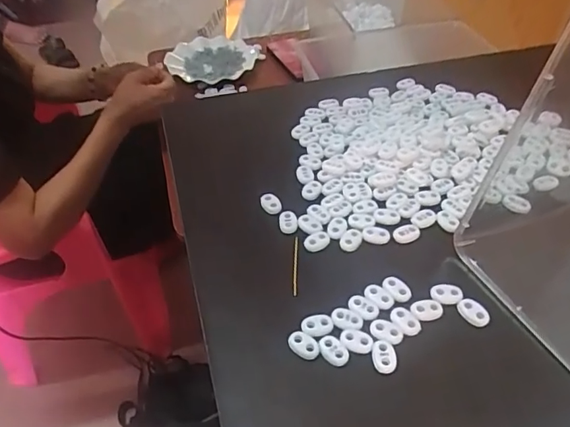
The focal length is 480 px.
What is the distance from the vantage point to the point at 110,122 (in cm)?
75.5

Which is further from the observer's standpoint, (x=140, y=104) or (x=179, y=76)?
(x=179, y=76)

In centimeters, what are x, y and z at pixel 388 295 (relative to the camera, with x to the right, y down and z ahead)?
(7.6, 6.1, 36.4)

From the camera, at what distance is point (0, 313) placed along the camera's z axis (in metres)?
0.900

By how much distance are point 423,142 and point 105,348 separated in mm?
855

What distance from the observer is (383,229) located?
1.335ft

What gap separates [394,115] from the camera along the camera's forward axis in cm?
51.2

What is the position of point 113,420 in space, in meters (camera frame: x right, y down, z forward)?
(-0.383, 0.462, 1.054)

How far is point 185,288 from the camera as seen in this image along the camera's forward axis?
134.1 centimetres

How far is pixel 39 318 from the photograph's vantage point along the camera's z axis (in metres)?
0.960

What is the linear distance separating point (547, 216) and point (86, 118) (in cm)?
98.8

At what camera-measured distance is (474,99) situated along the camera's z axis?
1.788 feet

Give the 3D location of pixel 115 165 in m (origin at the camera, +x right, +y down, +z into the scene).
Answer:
(-0.274, -0.078, 0.767)

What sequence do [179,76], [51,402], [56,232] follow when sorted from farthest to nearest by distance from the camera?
[51,402], [179,76], [56,232]

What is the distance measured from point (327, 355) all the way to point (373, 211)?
0.142 meters

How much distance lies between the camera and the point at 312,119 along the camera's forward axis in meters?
0.516

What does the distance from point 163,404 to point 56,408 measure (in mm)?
284

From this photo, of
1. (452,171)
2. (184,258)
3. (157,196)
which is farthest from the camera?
(184,258)

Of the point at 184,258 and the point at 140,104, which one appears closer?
the point at 140,104

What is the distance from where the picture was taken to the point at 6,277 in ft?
2.945

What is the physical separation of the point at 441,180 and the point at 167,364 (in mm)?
855

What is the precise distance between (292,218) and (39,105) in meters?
0.859
